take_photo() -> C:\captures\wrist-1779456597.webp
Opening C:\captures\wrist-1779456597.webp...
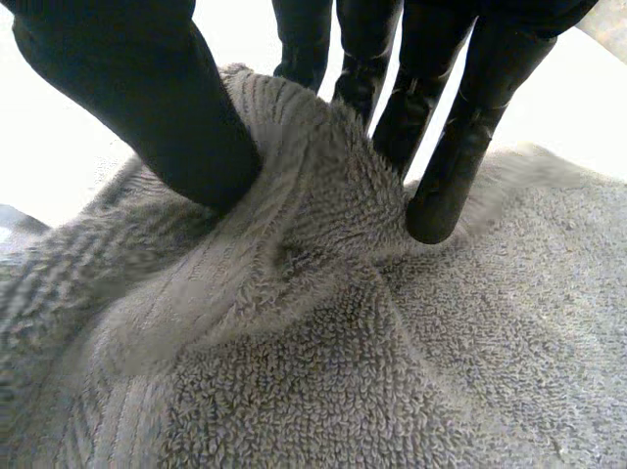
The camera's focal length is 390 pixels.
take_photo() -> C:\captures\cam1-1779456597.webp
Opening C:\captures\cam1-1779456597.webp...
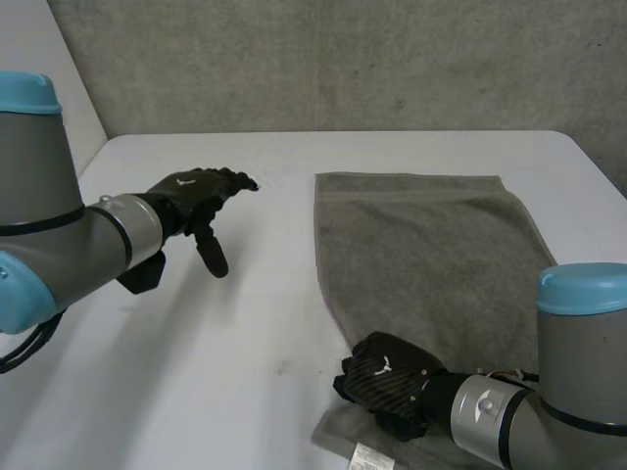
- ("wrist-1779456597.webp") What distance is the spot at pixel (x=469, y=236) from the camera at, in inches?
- Somewhere near 7.2 inches.
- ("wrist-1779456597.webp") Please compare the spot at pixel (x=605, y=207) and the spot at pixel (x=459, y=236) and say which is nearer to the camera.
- Closer: the spot at pixel (x=459, y=236)
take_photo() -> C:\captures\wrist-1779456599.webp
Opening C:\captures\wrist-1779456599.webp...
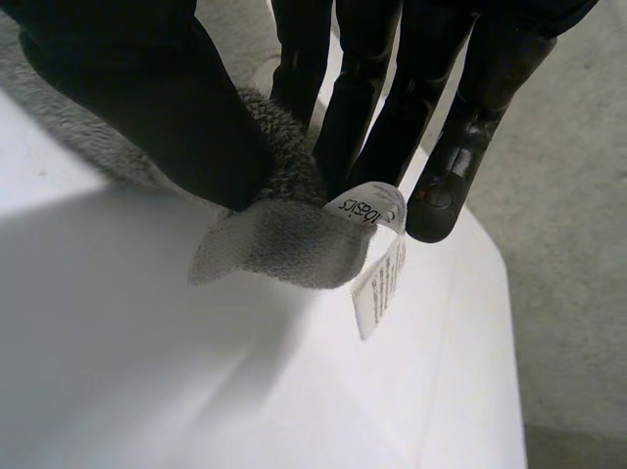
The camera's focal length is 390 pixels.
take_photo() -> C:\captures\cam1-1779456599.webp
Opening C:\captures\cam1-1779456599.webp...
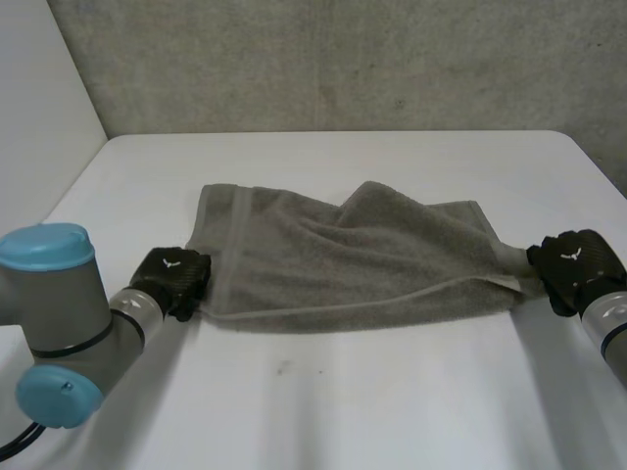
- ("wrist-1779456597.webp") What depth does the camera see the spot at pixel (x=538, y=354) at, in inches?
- Around 5.8 inches.
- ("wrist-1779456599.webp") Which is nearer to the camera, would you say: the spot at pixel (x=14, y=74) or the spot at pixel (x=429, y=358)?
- That's the spot at pixel (x=14, y=74).
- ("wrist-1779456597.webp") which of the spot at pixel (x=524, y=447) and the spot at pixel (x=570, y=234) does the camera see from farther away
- The spot at pixel (x=570, y=234) sits farther back.
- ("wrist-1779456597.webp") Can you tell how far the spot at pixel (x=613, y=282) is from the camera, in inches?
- Maybe 7.5 inches.
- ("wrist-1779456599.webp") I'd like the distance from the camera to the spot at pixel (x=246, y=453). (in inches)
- Approximately 6.2 inches.
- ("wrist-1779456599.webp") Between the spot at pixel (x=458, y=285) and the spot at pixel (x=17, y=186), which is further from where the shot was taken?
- The spot at pixel (x=458, y=285), I'd say.
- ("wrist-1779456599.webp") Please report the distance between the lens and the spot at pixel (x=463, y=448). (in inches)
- 11.1 inches, roughly.
